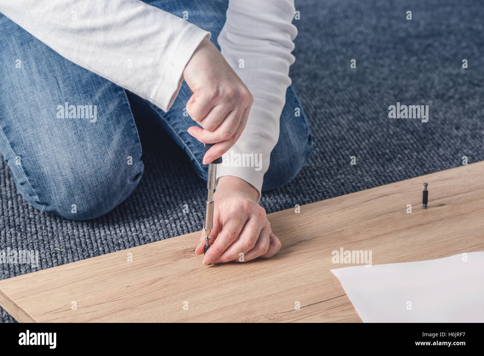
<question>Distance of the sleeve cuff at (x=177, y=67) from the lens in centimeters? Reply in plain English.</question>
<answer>Roughly 97.2 cm from the viewpoint.</answer>
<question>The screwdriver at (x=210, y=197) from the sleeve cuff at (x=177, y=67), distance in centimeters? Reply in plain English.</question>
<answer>approx 18.0 cm</answer>
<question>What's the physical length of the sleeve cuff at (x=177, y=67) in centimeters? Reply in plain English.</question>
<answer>I make the sleeve cuff at (x=177, y=67) about 11.6 cm.</answer>
